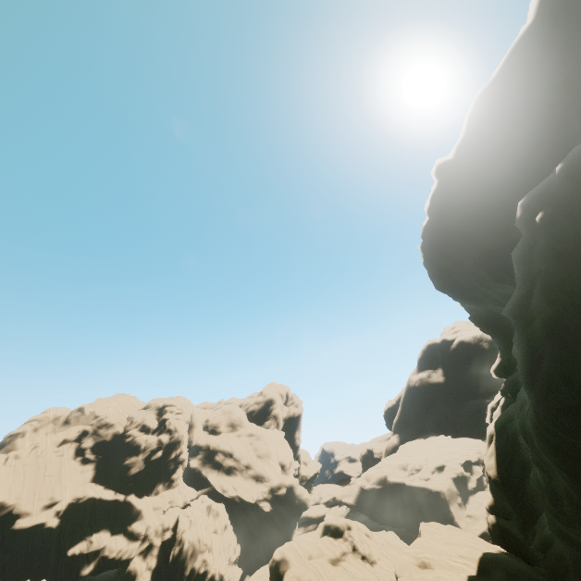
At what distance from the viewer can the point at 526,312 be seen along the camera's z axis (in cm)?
1158

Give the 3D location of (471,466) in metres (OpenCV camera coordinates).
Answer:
(36.83, 35.89, 60.45)

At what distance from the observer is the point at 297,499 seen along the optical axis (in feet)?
223

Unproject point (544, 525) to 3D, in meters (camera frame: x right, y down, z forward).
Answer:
(15.76, 14.61, 18.44)

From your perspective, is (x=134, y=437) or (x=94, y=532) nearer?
(x=94, y=532)

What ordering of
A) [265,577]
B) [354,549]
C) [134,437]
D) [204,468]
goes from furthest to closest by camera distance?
[204,468] > [134,437] > [265,577] > [354,549]

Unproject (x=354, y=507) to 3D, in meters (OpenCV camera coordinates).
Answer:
(16.14, 54.53, 74.39)

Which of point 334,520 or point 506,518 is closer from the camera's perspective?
point 506,518

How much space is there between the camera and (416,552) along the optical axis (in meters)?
21.5

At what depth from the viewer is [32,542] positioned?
4228 centimetres

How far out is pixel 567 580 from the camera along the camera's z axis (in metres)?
15.2

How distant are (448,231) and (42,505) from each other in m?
69.9

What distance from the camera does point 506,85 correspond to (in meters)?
25.9

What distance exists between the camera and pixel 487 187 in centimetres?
3104

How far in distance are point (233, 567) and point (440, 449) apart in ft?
168

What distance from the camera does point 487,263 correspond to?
3091 cm

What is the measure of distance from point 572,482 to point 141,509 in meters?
60.4

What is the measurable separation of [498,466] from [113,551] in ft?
175

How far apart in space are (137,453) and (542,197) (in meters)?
66.9

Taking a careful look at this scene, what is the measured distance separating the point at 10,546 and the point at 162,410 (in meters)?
27.4

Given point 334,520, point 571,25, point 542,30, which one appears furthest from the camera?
point 334,520

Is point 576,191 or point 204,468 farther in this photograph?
point 204,468

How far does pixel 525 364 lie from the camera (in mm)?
10273
